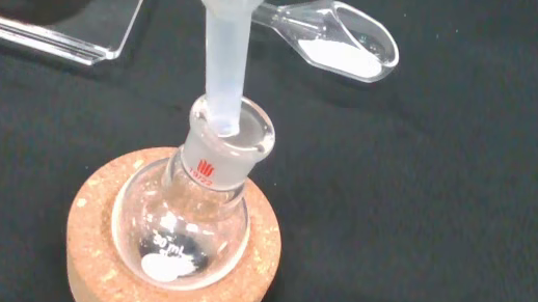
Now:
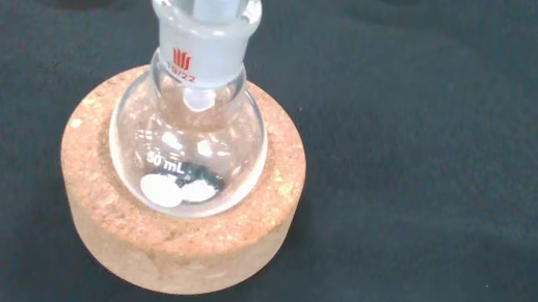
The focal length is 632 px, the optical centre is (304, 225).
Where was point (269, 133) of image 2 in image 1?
[251, 216]
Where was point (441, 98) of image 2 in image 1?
[397, 178]
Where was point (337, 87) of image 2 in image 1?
[307, 165]
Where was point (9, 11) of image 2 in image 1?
[13, 81]
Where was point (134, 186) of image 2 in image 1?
[133, 262]
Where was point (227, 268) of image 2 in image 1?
out of view
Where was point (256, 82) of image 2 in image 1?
hidden
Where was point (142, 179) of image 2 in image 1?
[143, 257]
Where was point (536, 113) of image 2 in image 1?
[477, 196]
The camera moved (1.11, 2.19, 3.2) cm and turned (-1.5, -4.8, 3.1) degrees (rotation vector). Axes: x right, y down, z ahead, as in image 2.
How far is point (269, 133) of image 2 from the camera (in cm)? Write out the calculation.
In image 1: (251, 216)
Lens distortion: small
Without the rotation = (251, 216) rotated by (1.5, 4.8, -3.1) degrees = (303, 201)
Disparity in y = 201 - 133 = 68 px
Pixels from centre = 201 - 225 = -24 px
Depth = (focal length * move down - pixels from centre * move ahead) / disparity = (632 * 2.19 - (-24) * 3.2) / 68 = (1384.08 - (-76.8)) / 68 = 1460.88 / 68 = 21.5 cm
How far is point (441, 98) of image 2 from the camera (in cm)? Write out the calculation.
In image 1: (397, 178)
Lens distortion: small
Without the rotation = (397, 178) rotated by (1.5, 4.8, -3.1) degrees = (449, 154)
Disparity in y = 154 - 98 = 56 px
Pixels from centre = 154 - 225 = -71 px
Depth = (focal length * move down - pixels from centre * move ahead) / disparity = (632 * 2.19 - (-71) * 3.2) / 56 = (1384.08 - (-227.2)) / 56 = 1611.28 / 56 = 28.8 cm
